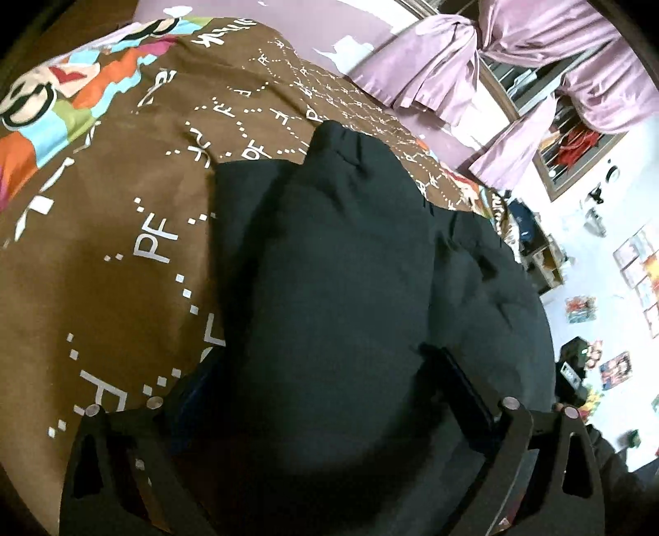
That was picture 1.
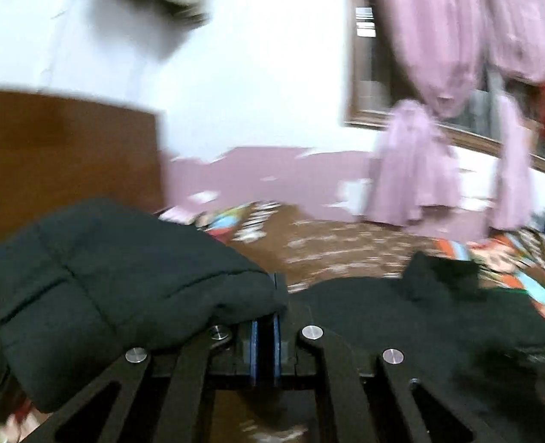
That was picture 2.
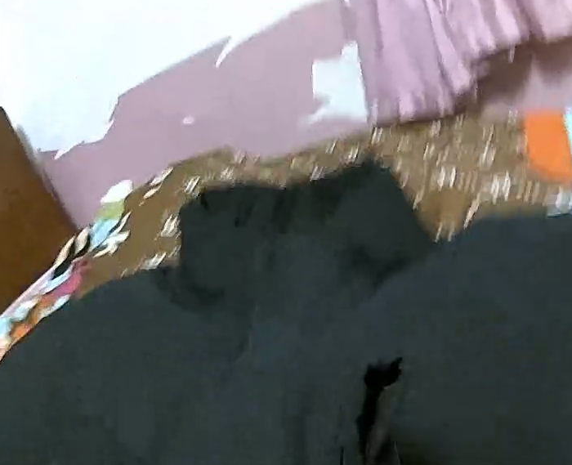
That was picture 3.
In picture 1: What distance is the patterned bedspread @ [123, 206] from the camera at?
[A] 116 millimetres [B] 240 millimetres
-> A
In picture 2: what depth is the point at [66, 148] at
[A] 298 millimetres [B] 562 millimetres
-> B
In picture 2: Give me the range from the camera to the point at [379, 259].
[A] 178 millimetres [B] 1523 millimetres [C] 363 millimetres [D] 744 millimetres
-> D
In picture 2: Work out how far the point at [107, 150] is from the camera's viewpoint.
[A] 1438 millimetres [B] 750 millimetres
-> B
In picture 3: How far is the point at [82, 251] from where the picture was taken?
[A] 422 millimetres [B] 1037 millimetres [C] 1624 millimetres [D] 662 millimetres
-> B
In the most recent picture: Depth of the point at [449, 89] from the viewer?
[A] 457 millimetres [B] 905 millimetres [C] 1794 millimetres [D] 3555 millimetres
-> B
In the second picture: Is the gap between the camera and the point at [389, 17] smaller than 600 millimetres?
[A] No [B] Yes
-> A
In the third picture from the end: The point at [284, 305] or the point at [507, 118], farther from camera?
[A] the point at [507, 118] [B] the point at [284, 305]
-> A
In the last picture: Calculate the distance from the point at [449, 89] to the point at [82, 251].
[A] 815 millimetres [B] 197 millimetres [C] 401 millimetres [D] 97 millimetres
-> A
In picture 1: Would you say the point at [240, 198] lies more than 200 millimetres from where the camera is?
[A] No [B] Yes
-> A
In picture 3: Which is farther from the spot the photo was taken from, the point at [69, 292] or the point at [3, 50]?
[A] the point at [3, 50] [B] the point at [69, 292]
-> A
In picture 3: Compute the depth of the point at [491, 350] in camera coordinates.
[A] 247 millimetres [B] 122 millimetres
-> A
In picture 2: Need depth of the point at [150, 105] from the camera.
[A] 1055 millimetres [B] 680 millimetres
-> A
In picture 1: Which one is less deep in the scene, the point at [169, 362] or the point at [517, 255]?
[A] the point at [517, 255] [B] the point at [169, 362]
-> B
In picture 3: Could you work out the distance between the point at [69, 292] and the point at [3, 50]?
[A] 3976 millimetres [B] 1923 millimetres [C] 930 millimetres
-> C
